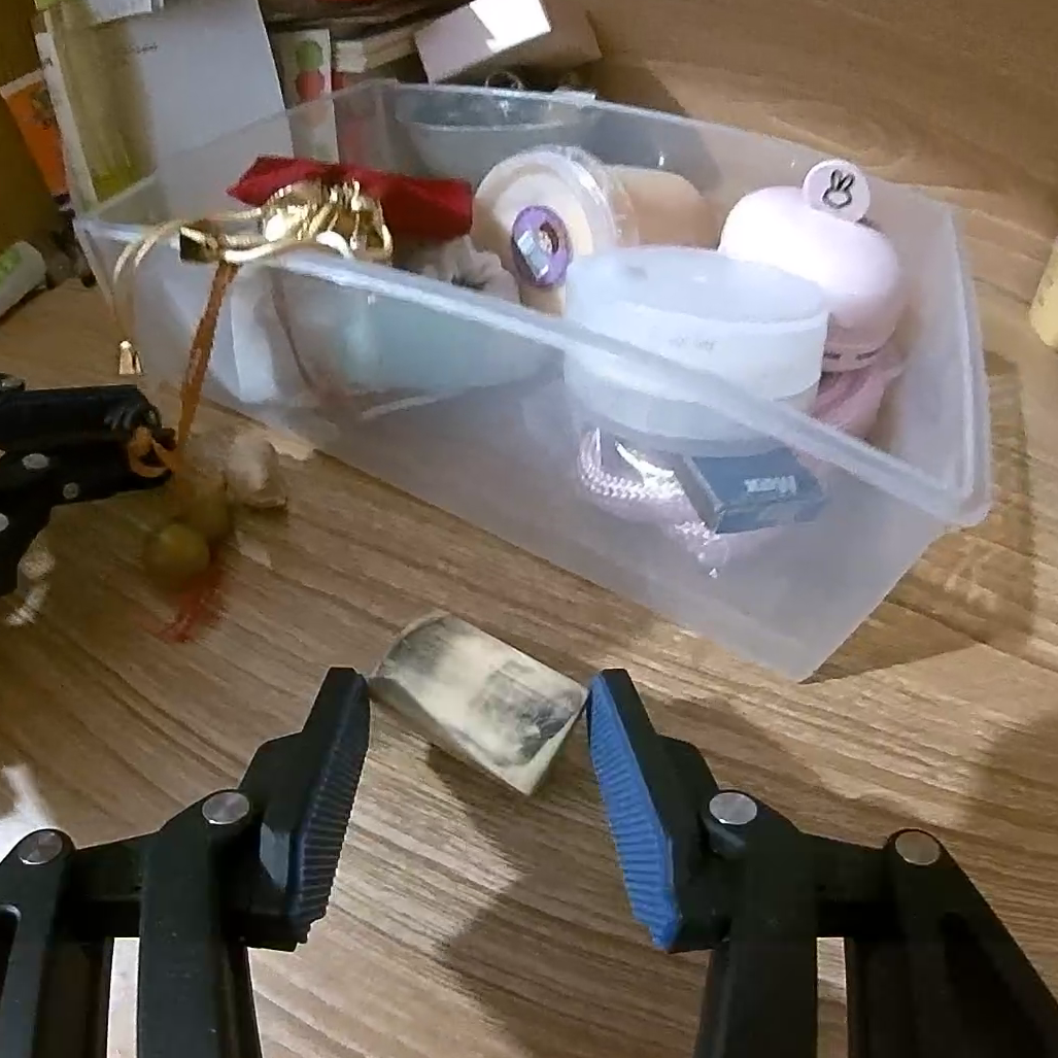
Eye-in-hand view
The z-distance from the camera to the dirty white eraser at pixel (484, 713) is 118 mm.
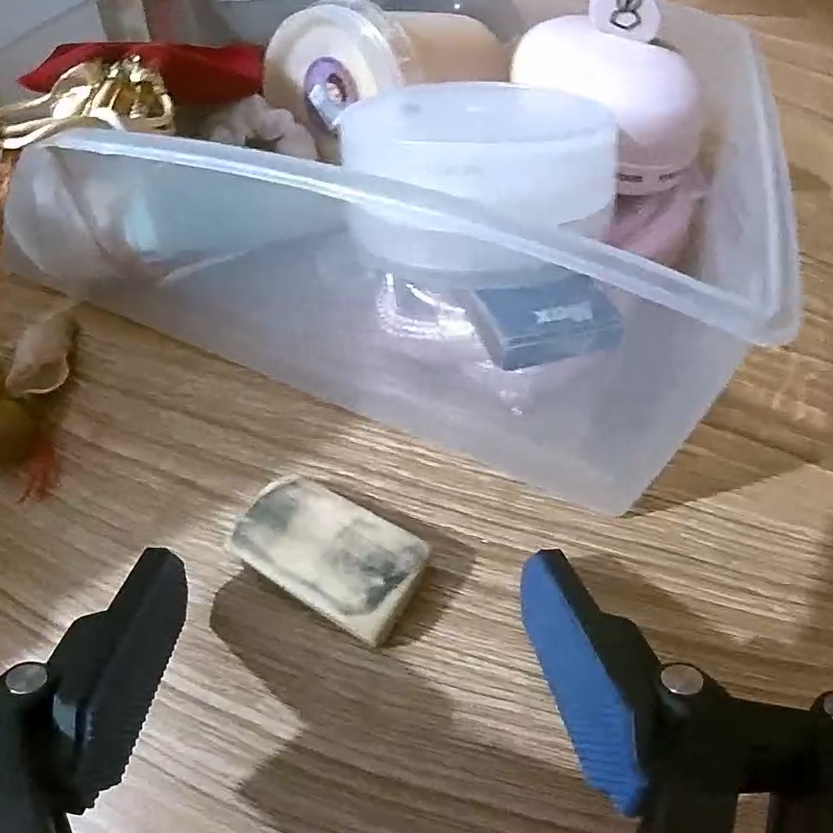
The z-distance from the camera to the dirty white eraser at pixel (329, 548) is 121 mm.
